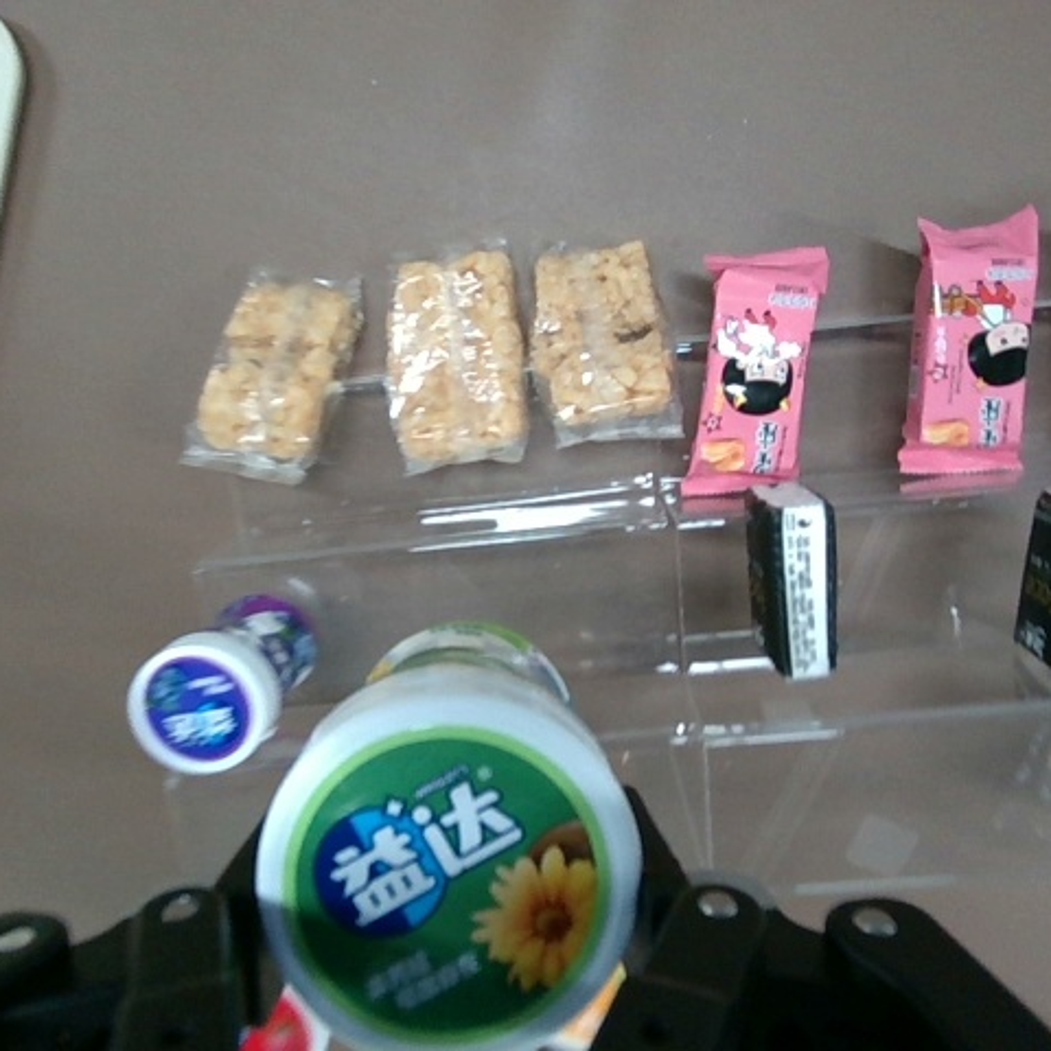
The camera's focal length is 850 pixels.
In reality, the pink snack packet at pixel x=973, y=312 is 5.1 cm wide.
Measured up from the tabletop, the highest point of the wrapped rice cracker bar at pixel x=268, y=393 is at 5.6 cm.
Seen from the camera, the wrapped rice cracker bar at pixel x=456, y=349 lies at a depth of 43.4 cm.
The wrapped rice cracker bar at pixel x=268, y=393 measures 6.4 cm across.
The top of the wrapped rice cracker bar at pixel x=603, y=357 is 5.9 cm above the tabletop.
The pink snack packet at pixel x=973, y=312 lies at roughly 39.1 cm from the camera.
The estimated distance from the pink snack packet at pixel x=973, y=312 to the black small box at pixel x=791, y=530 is 15.4 cm.
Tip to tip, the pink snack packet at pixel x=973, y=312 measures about 11.6 cm.
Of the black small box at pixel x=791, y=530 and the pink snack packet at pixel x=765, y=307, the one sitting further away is the pink snack packet.
